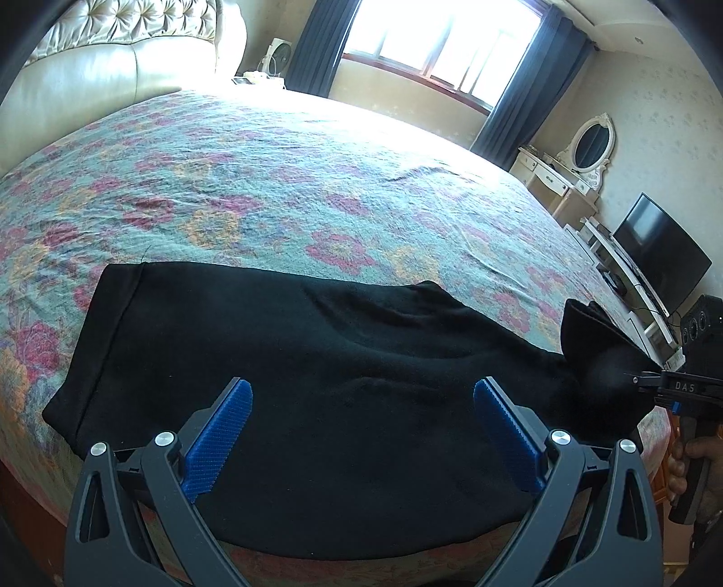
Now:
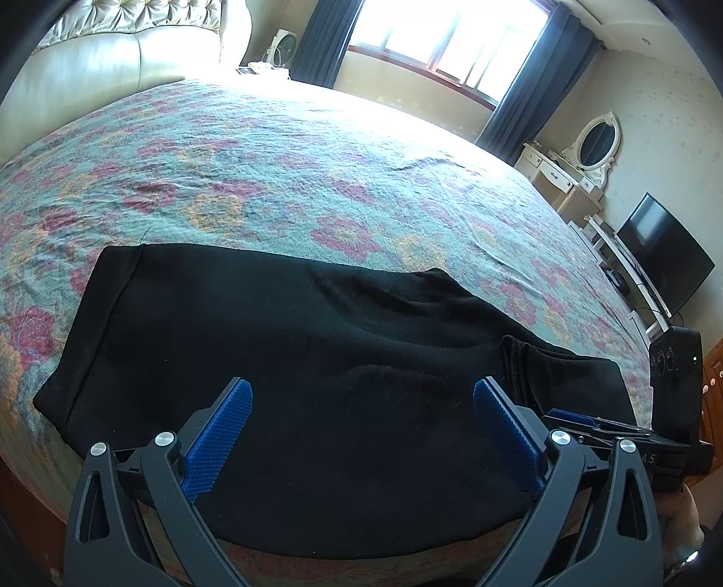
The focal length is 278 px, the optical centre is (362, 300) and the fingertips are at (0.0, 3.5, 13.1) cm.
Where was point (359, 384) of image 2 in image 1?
[355, 395]
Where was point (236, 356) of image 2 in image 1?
[237, 368]
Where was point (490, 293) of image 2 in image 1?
[483, 302]
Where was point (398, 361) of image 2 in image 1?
[392, 373]
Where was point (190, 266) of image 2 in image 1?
[190, 283]
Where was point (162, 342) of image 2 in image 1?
[166, 356]
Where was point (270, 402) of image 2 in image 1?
[270, 411]
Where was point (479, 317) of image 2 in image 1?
[473, 327]
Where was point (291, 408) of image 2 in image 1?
[290, 416]
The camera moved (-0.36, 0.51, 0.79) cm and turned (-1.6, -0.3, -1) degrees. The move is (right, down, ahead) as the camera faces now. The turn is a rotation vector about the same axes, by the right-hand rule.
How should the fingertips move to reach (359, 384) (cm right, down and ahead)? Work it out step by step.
In image 1: (355, 395)
Lens distortion: small
With the camera's turn undone = (355, 395) rotated by (1.6, 0.3, 1) degrees = (355, 386)
Disparity in x = 355 - 359 = -4 px, too small to triangulate
Depth ≈ 16.5 cm
Right of the camera = (x - centre x) * depth / focal length = (359 - 362) * 16.5 / 278 = -0.2 cm
Down from the camera = (y - centre y) * depth / focal length = (384 - 300) * 16.5 / 278 = 5.0 cm
From the fingertips = (right, down, depth) - fingertips = (-0.2, 5.0, 16.5) - (0.0, 3.5, 13.1) = (-0.2, 1.5, 3.4) cm
If I closed now, would that point be between the fingertips? no
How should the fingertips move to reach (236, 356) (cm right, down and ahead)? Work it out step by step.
In image 1: (237, 368)
Lens distortion: small
With the camera's turn undone = (237, 368) rotated by (1.6, 0.3, 1) degrees = (238, 358)
Disparity in x = 238 - 236 = 2 px, too small to triangulate
Depth ≈ 14.4 cm
Right of the camera ≈ -7.2 cm
Down from the camera ≈ 3.2 cm
From the fingertips = (right, down, depth) - fingertips = (-7.2, 3.2, 14.4) - (0.0, 3.5, 13.1) = (-7.2, -0.3, 1.3) cm
If I closed now, would that point be between the fingertips? no
